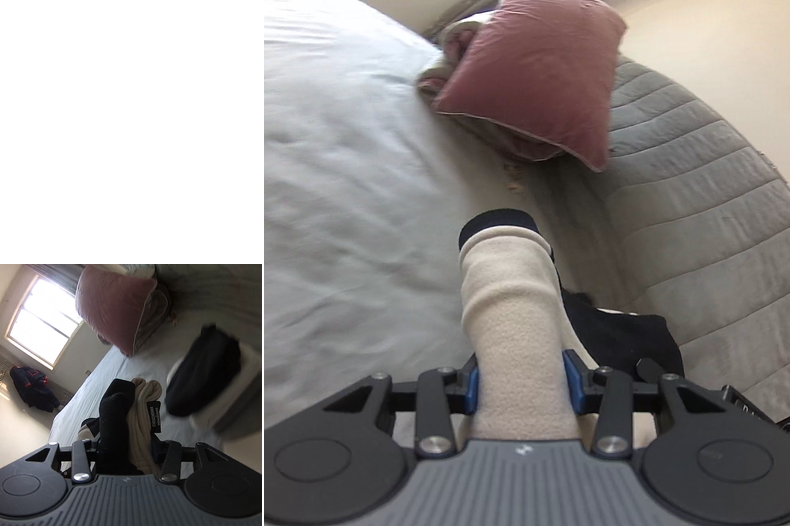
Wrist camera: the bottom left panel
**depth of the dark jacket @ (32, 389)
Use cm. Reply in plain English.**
The camera is 221.0 centimeters from the dark jacket @ (32, 389).

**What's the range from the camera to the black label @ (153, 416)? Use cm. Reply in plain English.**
It's roughly 12.5 centimeters from the lens.

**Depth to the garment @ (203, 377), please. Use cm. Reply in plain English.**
Estimated at 21.0 centimeters.

